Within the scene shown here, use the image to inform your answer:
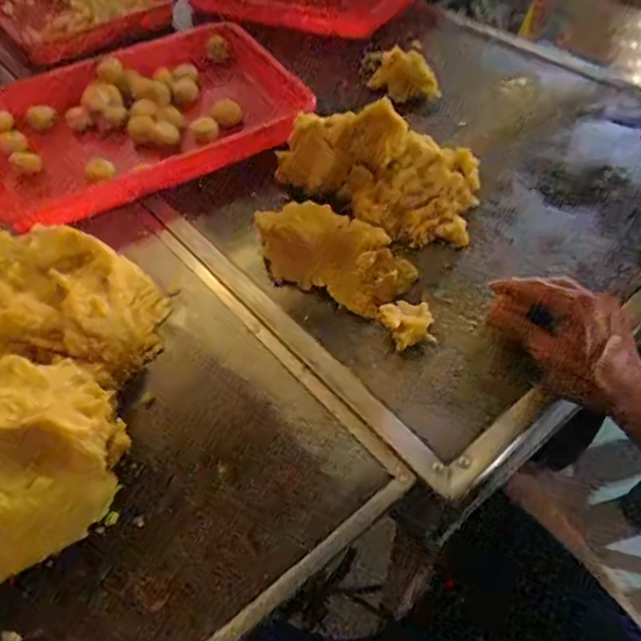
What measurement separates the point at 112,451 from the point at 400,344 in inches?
10.30

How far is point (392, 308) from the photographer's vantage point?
1.728ft

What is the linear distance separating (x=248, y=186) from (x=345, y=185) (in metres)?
0.124

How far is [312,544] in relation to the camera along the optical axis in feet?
1.441

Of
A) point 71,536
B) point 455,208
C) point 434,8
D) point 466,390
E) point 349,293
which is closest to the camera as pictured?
point 71,536

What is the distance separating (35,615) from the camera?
40.5cm

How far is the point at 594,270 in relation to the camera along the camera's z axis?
0.583m

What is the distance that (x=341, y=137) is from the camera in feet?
1.972

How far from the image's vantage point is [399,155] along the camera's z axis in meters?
0.604

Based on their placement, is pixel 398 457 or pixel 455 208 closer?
pixel 398 457

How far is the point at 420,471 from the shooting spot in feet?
1.486

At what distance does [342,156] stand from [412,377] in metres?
0.260

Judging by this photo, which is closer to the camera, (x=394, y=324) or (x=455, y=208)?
(x=394, y=324)

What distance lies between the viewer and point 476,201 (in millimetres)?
621

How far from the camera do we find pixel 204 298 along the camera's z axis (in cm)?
57.6

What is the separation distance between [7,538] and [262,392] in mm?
221

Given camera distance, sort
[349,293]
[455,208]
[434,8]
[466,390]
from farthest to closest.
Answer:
[434,8] > [455,208] > [349,293] > [466,390]

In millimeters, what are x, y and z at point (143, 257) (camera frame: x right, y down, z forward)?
(-196, -70, 618)

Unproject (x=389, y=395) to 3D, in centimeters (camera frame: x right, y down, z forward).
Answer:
(6.0, 6.5, 48.9)

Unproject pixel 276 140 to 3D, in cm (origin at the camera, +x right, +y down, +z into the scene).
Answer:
(-5.1, -20.9, 64.9)

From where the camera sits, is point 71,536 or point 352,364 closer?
point 71,536

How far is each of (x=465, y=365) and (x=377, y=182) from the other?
0.226 m

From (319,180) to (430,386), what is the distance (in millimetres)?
275
